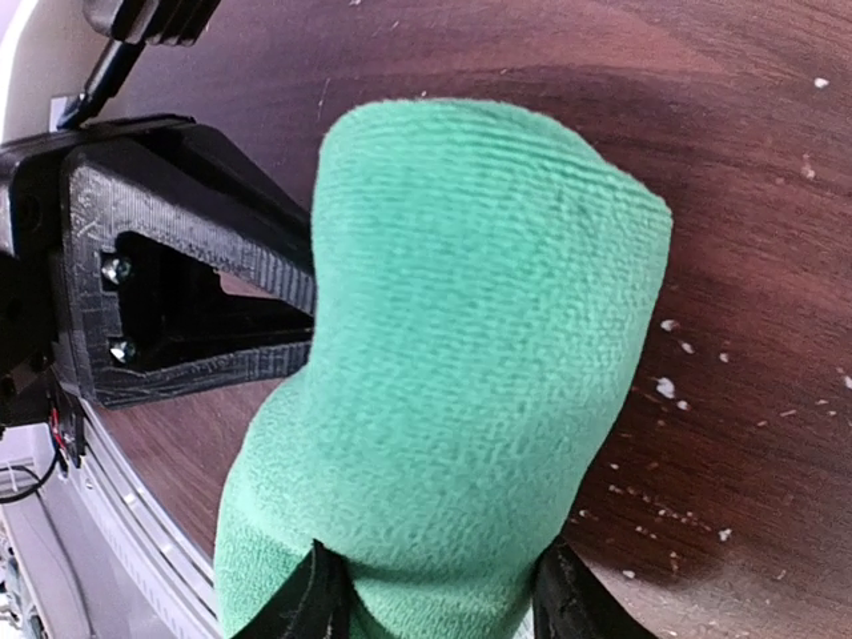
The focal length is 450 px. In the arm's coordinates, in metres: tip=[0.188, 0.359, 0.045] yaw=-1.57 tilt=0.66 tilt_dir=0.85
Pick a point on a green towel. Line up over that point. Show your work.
Green towel: pixel (493, 258)
Where the gripper would land: (439, 558)
Gap right in the picture ~ 0.021 m
Gap up in the picture ~ 0.063 m
Picture right, in the arm's axes = (cos(yaw), sin(yaw)) = (cos(-1.57), sin(-1.57)) = (0.001, -1.000)
Picture up, in the arm's axes = (-sin(yaw), cos(yaw)) = (1.000, 0.001)
Move = gap right * picture right + gap up * picture up = 0.021 * (0.001, -1.000) + 0.063 * (1.000, 0.001) = (0.063, -0.021) m
Goal = tip + move = (0.188, 0.359) + (0.063, -0.021) = (0.251, 0.338) m
Length of the move = sqrt(0.063**2 + (-0.021)**2) = 0.066 m
Already lined up (within 0.02 m)? 0.066 >= 0.02, so no
